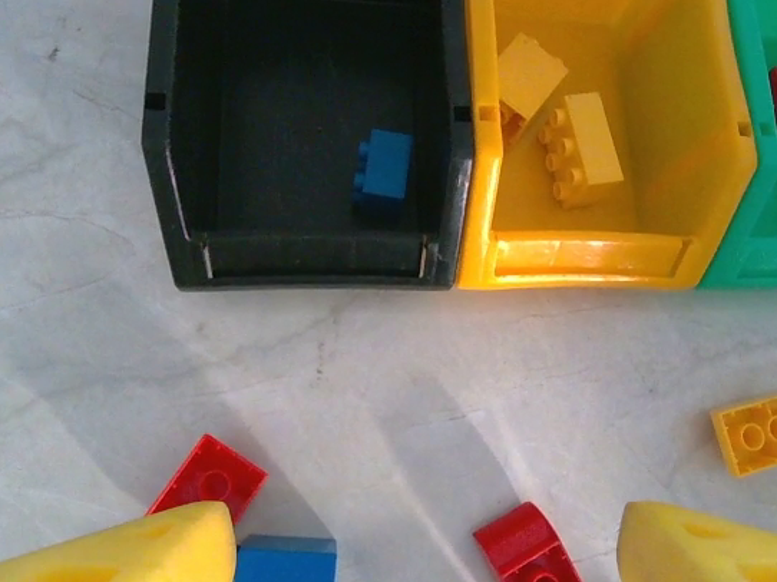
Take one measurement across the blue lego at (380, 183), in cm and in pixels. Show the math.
True size ≈ 3.8 cm
Opposite edges: (376, 215), (387, 133)
Size in the image = √((387 − 376)² + (215 − 133)²) = 83 px
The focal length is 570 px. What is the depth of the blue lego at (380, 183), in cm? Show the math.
Distance = focal length × true size ÷ size in the image = 570 × 3.8 ÷ 83 = 26.1 cm
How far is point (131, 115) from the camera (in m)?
0.276
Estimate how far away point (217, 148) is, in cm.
27.0
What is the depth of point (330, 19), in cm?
30.1
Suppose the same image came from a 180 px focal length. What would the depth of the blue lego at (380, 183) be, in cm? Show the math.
Distance = focal length × true size ÷ size in the image = 180 × 3.8 ÷ 83 = 8.2 cm
